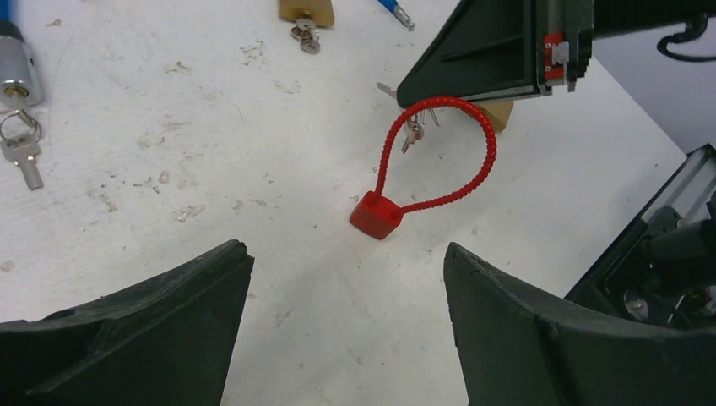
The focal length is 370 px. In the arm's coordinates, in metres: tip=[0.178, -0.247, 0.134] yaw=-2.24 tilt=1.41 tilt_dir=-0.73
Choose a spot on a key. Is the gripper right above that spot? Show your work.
Key: pixel (21, 148)
Where the gripper would land: (288, 314)
Gap right in the image ≈ -0.185 m
Gap up in the image ≈ 0.089 m
Image right, in the arm's axes = (cos(yaw), sin(yaw)) = (cos(-2.24), sin(-2.24)) = (-0.620, -0.784)
Image up, in the arm's axes = (-sin(yaw), cos(yaw)) = (0.784, -0.620)
Move = gap right × image right + gap up × image up = -0.185 × (-0.620, -0.784) + 0.089 × (0.784, -0.620) = (0.184, 0.090) m
Goal = tip + move = (0.178, -0.247) + (0.184, 0.090) = (0.362, -0.157) m
Distance to move = √(0.184² + 0.090²) = 0.205 m
Lined up (within 0.02 m)? 0.205 ≥ 0.02, so no
